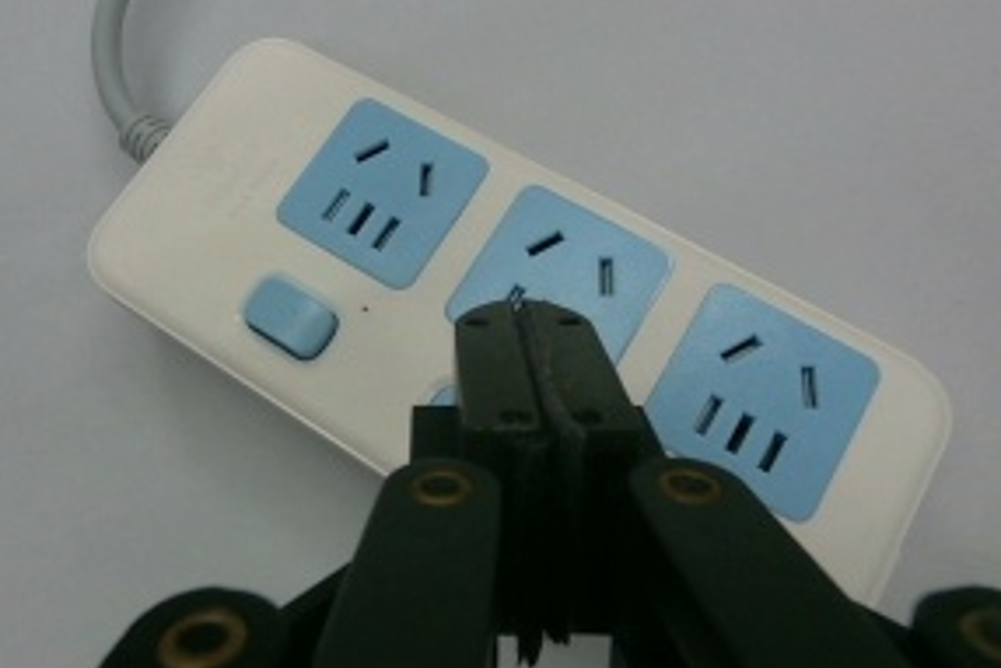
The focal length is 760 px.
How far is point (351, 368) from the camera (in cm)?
14.7
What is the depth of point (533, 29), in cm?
20.4
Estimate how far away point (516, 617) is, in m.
0.080
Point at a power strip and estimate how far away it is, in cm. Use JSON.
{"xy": [323, 218], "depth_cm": 15.8}
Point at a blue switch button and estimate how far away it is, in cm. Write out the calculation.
Position in the image: (288, 316)
Endpoints: (252, 293), (328, 343)
Size in the image = sqrt((328 - 252)^2 + (343 - 293)^2) = 91 px
True size ≈ 1.9 cm
Distance from the camera = focal length * true size / size in the image = 760 * 1.9 / 91 = 15.9 cm
